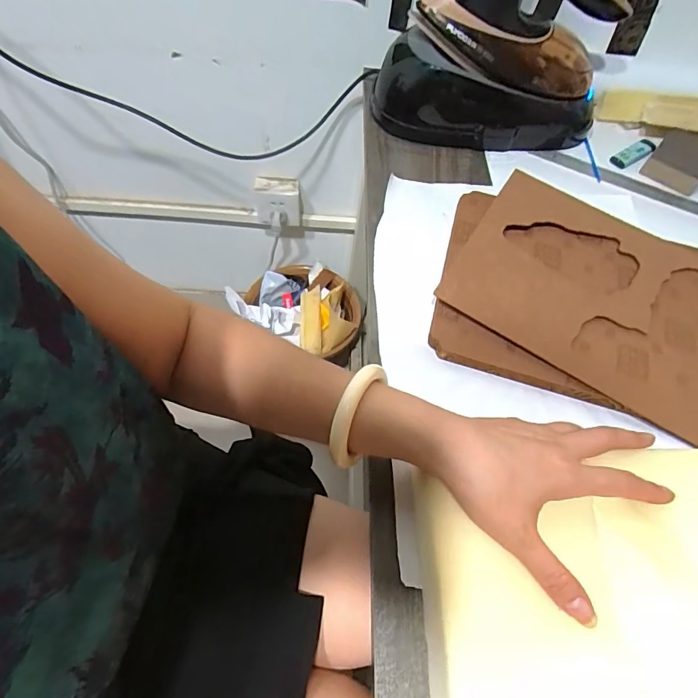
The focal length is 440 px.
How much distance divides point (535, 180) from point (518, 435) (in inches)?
14.27

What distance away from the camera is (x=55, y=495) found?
20.4 cm

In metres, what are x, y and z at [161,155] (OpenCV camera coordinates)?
(-0.349, -0.360, 0.800)

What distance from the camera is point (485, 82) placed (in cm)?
53.5

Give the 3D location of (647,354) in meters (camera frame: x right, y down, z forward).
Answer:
(0.289, 0.004, 0.433)

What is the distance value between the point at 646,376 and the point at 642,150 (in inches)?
14.60

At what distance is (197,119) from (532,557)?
2.572 feet

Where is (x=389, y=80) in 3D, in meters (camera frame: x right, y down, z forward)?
(0.054, -0.362, 0.581)

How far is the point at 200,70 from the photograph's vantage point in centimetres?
65.6

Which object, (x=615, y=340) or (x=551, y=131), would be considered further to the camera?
(x=551, y=131)

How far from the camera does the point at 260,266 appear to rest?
3.454 ft

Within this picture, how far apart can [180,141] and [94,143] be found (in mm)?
169

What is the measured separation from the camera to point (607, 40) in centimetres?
62.8

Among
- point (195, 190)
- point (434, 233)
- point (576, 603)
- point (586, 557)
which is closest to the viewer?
point (576, 603)

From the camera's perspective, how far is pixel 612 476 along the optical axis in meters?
0.30

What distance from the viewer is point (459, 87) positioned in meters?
0.55

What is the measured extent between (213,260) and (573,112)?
0.80m

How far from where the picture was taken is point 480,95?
0.55 m

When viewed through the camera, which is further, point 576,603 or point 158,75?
point 158,75

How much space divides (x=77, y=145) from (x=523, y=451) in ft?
2.97

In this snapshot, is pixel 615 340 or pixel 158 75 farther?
pixel 158 75

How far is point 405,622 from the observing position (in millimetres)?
320

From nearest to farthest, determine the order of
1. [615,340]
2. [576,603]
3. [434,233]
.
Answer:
1. [576,603]
2. [615,340]
3. [434,233]
